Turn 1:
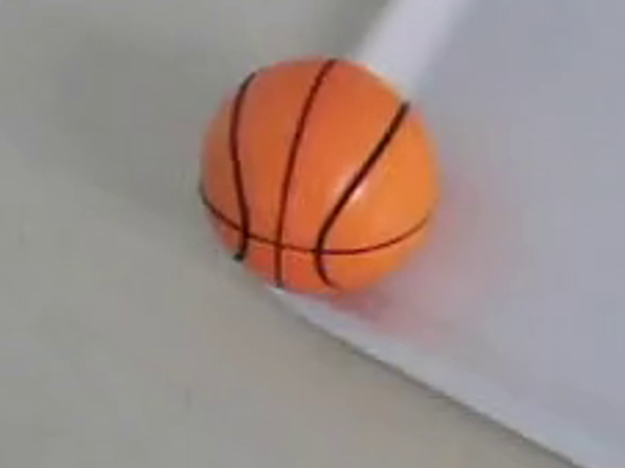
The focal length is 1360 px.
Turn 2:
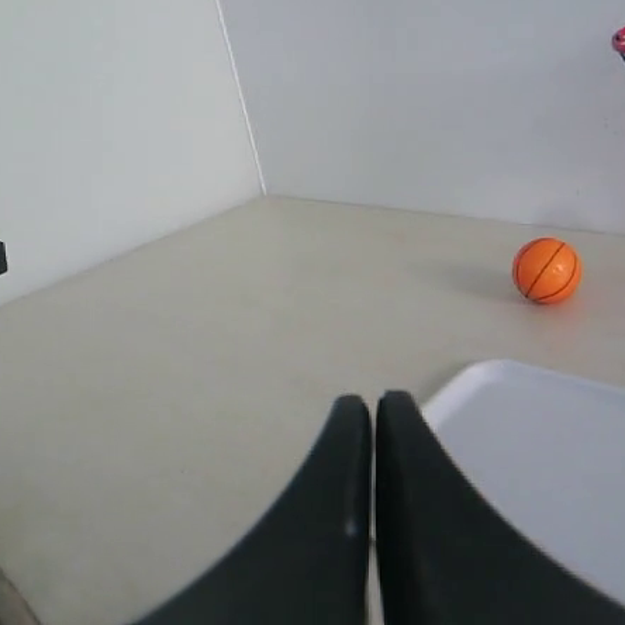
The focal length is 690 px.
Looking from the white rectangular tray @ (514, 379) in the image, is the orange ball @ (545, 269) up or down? Up
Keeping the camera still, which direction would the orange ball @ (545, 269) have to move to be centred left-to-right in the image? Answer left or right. Left
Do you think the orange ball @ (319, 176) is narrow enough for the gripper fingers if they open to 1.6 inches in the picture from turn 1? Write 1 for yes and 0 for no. 0
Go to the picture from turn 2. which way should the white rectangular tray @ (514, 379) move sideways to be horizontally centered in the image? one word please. Left
